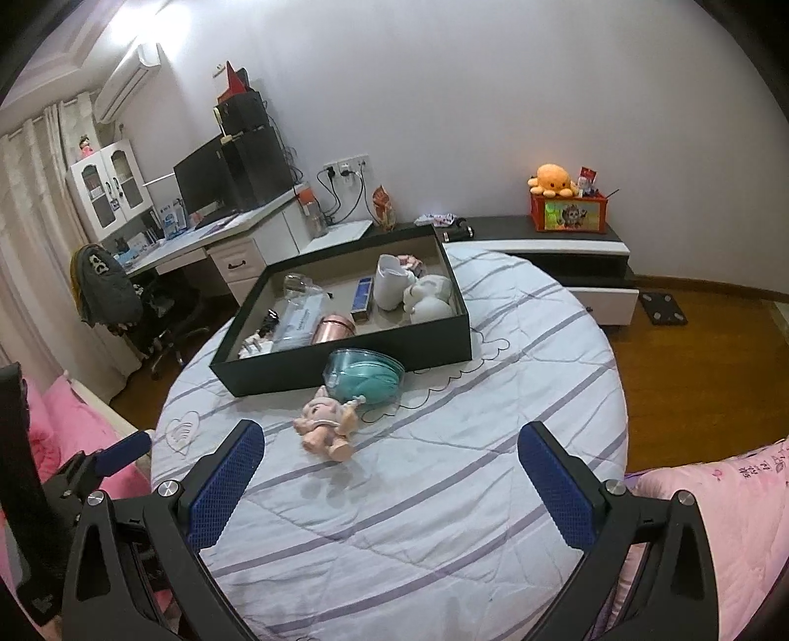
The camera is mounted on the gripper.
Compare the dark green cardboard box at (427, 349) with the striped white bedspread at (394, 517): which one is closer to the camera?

The striped white bedspread

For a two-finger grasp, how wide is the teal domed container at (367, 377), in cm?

4.1 cm

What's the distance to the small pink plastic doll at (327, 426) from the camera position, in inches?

8.6 in

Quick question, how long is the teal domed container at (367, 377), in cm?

6.9 cm

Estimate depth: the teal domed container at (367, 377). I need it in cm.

24.9 cm

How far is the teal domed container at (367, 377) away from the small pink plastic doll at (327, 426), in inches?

2.1 in

